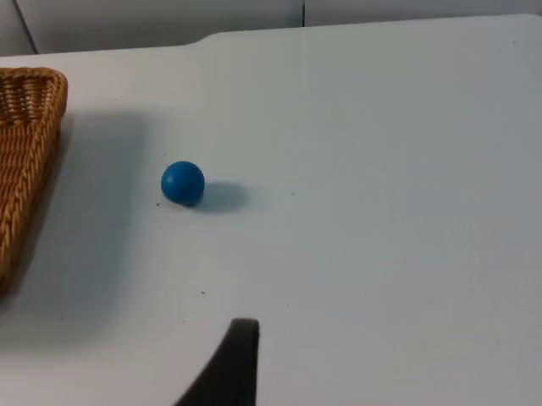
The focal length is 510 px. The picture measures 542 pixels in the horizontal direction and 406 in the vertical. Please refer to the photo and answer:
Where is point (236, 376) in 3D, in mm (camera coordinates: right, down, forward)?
(-6, 27, 88)

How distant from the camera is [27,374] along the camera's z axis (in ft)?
1.244

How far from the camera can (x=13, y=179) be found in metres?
0.495

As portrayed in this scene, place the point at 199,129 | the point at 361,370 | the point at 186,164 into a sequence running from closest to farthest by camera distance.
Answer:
the point at 361,370, the point at 186,164, the point at 199,129

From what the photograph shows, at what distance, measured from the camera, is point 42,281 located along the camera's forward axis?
435 millimetres

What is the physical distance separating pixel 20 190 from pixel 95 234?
7.1cm

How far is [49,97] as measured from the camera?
52.3cm

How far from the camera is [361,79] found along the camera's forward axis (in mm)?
616

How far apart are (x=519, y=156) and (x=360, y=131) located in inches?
6.22

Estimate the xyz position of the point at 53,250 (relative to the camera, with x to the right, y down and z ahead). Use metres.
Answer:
(-0.190, 0.029, 0.457)

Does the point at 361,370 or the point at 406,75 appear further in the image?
the point at 406,75

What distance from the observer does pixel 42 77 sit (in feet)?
1.730

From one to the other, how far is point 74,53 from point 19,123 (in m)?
0.169

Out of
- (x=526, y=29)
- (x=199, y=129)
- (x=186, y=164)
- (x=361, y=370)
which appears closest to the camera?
(x=361, y=370)

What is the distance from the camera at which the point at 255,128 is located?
558 mm

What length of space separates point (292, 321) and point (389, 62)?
1.275 feet

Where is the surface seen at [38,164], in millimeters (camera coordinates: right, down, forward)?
(-205, -47, 461)

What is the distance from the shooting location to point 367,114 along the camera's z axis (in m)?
0.568

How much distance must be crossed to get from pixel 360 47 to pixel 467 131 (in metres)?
0.197

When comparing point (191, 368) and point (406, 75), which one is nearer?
point (191, 368)

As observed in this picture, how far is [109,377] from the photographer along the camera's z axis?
37.3 centimetres

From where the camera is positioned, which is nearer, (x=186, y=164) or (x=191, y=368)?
(x=191, y=368)

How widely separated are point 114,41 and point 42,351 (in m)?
0.524
